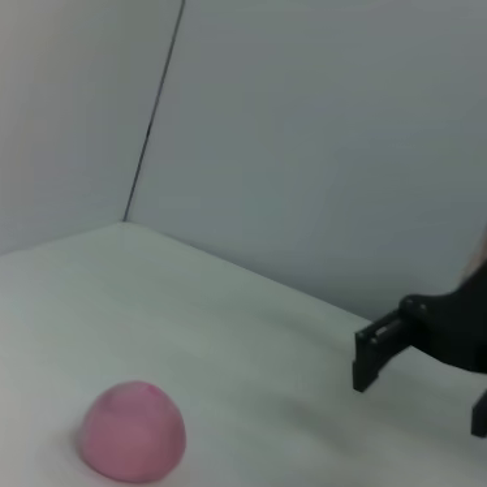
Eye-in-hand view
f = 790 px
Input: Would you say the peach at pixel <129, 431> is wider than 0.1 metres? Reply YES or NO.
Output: NO.
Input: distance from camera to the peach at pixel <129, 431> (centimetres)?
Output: 45.3
